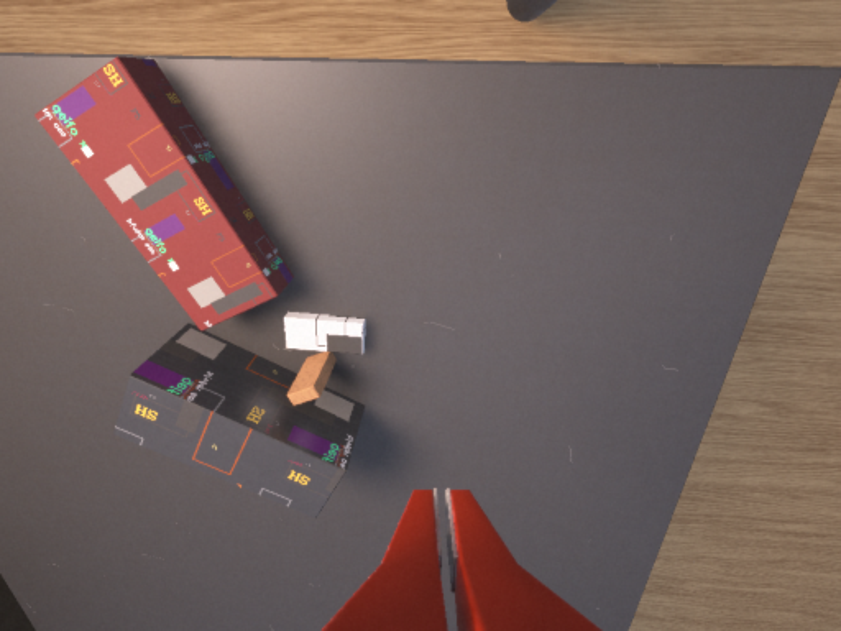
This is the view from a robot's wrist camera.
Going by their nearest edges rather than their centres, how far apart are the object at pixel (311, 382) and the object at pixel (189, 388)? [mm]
12

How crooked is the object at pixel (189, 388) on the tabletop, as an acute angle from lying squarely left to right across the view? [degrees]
28

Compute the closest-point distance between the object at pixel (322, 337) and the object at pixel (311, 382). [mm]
4

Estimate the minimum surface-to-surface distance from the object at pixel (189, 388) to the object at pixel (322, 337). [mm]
26

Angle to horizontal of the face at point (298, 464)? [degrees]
0

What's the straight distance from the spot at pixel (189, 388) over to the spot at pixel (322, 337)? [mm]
96

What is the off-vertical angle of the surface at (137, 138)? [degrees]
90

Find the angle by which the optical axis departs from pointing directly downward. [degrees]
27

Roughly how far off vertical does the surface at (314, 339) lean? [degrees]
90

